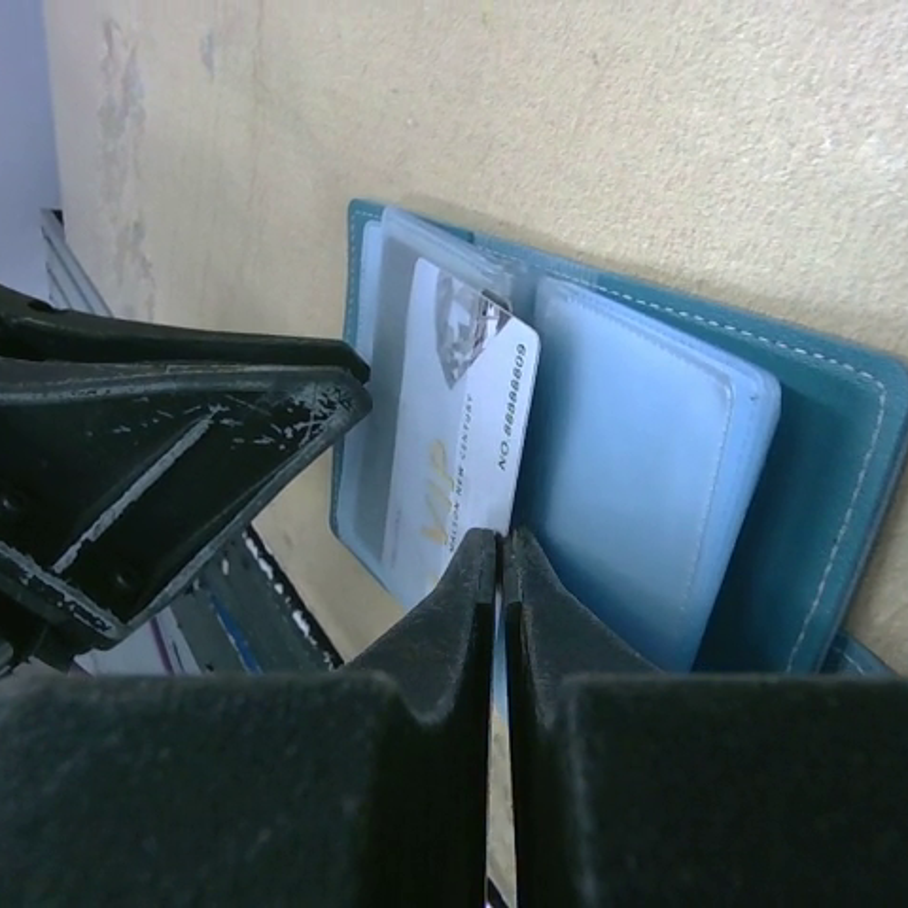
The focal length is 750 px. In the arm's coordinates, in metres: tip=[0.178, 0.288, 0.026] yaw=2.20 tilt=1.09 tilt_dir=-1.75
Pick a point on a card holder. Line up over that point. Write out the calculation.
Card holder: pixel (854, 398)
Spot straight below the gripper: (563, 528)
Gap right in the picture ≈ 0.064 m
Gap up in the picture ≈ 0.034 m
Picture right, in the arm's axes = (cos(yaw), sin(yaw)) = (cos(2.20), sin(2.20)) = (-0.589, 0.808)
Picture up, in the arm's axes = (-sin(yaw), cos(yaw)) = (-0.808, -0.589)
Move = gap right × picture right + gap up × picture up = 0.064 × (-0.589, 0.808) + 0.034 × (-0.808, -0.589) = (-0.065, 0.032) m
New position = tip + move = (0.178, 0.288) + (-0.065, 0.032) = (0.113, 0.320) m
Length of the move = √((-0.065)² + 0.032²) = 0.072 m
Lined up before the move (within 0.02 m)? 0.072 ≥ 0.02, so no
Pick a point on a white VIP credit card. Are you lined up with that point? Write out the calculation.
White VIP credit card: pixel (470, 354)
Spot straight below the gripper: (563, 528)
Gap right in the picture ≈ -0.007 m
Gap up in the picture ≈ 0.037 m
Picture right, in the arm's axes = (cos(yaw), sin(yaw)) = (cos(2.20), sin(2.20)) = (-0.589, 0.808)
Picture up, in the arm's axes = (-sin(yaw), cos(yaw)) = (-0.808, -0.589)
Move = gap right × picture right + gap up × picture up = -0.007 × (-0.589, 0.808) + 0.037 × (-0.808, -0.589) = (-0.026, -0.027) m
New position = tip + move = (0.178, 0.288) + (-0.026, -0.027) = (0.152, 0.261) m
Length of the move = √((-0.026)² + (-0.027)²) = 0.037 m
Lined up (within 0.02 m)? 0.037 ≥ 0.02, so no
